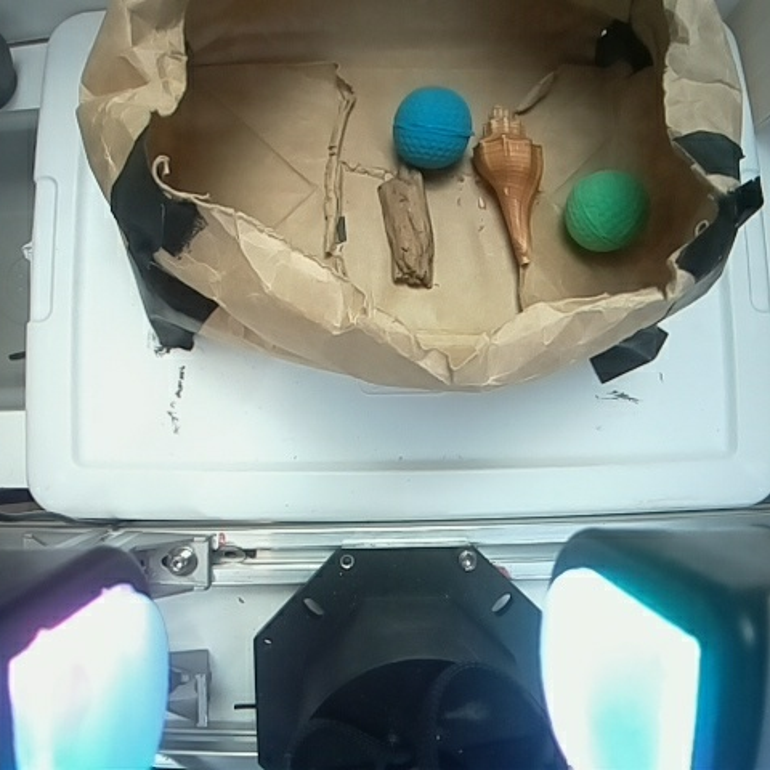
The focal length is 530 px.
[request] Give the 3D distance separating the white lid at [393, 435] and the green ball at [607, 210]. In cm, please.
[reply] 15.5cm.
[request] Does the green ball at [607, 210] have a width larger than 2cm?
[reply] Yes.
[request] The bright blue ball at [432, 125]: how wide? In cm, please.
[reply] 4.1cm.
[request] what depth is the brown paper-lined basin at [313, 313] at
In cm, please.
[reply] 16.9cm.
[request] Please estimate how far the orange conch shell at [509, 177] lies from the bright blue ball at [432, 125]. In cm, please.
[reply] 4.8cm.
